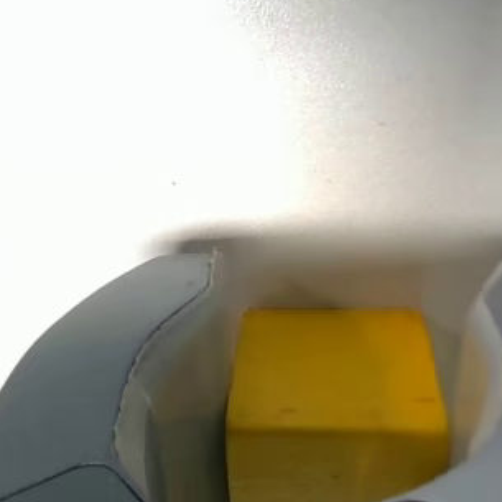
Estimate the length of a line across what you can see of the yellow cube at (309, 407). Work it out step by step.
Physical size ≈ 3.9 cm
Opposite edges: (228, 413), (443, 399)
Apparent size = sqrt((443 - 228)^2 + (413 - 399)^2) = 215 px
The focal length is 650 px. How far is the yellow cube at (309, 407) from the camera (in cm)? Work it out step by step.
Distance from the camera = focal length * physical size / apparent size = 650 * 3.9 / 215 = 11.8 cm
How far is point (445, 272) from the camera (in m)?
0.137
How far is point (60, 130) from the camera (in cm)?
12.9
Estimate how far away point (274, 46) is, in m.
0.116
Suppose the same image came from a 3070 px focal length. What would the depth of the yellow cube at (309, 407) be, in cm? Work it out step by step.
Distance from the camera = focal length * physical size / apparent size = 3070 * 3.9 / 215 = 55.7 cm
